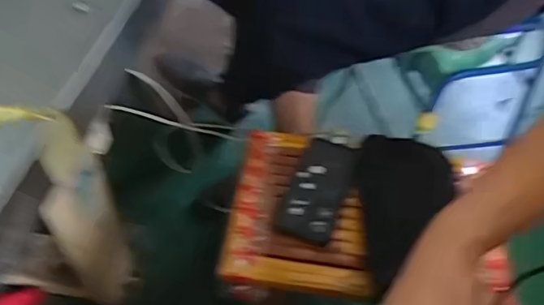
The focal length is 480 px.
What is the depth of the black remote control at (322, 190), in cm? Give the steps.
Edge pixels: (336, 143), (298, 238)
Physical size parallel to the image plane ≈ 14.2 cm
Size in pixels = √((336 − 298)² + (238 − 143)²) = 102 px
Distance = focal length × physical size ÷ size in pixels = 480 × 14.2 ÷ 102 = 66.8 cm
